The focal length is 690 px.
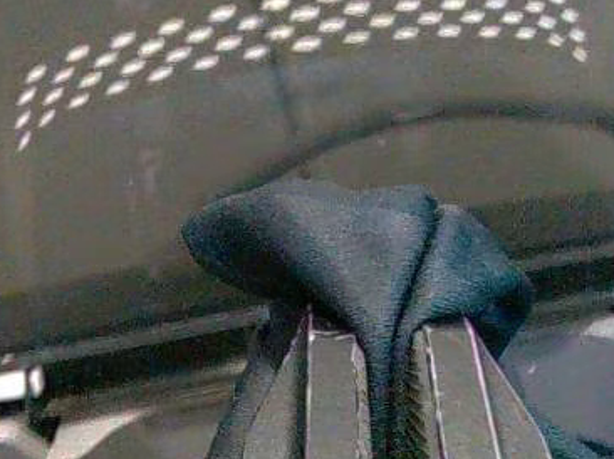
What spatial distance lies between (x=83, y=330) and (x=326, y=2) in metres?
0.179

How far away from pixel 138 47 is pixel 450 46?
133mm

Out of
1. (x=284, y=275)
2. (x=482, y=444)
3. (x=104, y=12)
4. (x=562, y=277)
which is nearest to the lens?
(x=482, y=444)

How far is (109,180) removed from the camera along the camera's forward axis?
11.20 inches

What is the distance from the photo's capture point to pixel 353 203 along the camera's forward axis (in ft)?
0.345

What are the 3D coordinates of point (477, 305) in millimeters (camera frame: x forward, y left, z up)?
(91, -22, -10)

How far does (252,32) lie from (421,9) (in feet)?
0.239

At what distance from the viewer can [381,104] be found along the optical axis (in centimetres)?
29.8

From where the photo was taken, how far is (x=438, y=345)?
0.082 metres

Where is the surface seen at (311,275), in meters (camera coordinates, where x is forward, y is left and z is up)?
(0.095, -0.001, -0.006)

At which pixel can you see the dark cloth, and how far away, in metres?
[368,245], 0.096 metres

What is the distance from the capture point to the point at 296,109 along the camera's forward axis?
29.1 centimetres

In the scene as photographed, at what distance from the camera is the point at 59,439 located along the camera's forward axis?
0.283 metres

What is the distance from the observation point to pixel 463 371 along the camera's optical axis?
79 mm

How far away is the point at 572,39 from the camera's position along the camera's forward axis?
0.990ft

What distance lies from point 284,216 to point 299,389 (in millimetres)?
33

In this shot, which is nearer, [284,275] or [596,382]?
[284,275]

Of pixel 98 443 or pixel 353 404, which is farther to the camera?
pixel 98 443
